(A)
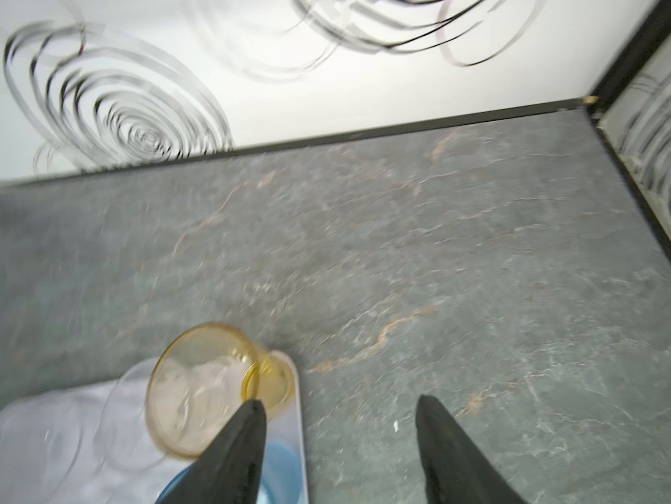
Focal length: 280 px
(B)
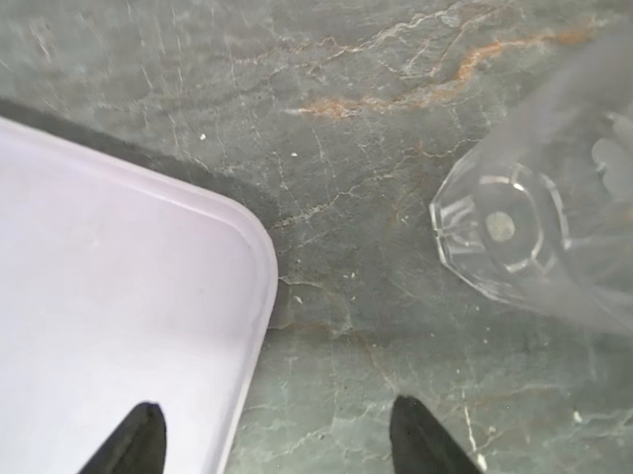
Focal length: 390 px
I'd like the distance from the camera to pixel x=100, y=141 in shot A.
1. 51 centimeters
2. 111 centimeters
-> 1
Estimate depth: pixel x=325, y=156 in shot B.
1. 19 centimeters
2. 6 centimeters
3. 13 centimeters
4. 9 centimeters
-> 1
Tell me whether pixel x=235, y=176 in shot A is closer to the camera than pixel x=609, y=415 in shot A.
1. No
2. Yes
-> 1
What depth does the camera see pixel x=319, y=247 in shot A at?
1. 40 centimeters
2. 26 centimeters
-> 1
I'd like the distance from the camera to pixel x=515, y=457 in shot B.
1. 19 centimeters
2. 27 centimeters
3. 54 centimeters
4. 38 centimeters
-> 1
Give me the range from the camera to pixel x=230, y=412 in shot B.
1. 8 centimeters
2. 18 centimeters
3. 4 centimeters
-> 2
